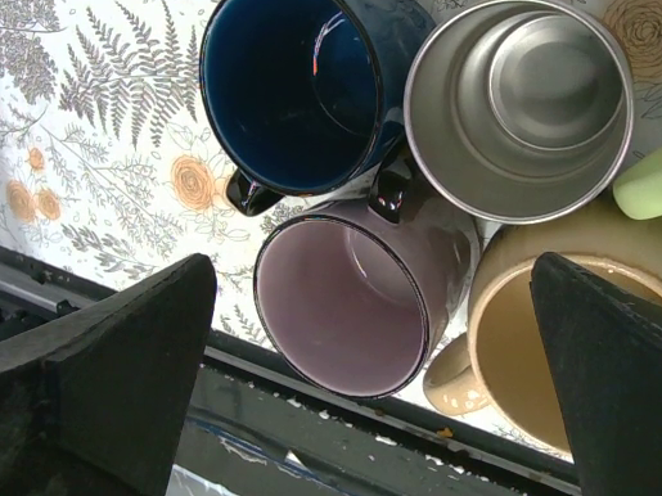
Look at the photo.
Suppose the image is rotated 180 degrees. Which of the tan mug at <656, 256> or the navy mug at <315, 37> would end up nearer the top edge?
the tan mug
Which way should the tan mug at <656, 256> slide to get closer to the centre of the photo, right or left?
left
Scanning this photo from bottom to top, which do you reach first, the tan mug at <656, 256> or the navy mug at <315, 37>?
the tan mug
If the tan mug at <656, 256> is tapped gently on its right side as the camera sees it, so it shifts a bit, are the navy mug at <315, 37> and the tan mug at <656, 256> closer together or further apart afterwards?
closer together
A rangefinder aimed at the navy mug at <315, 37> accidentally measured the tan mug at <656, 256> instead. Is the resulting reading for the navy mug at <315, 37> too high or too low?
too low
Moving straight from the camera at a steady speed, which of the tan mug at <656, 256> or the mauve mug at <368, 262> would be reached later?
the mauve mug
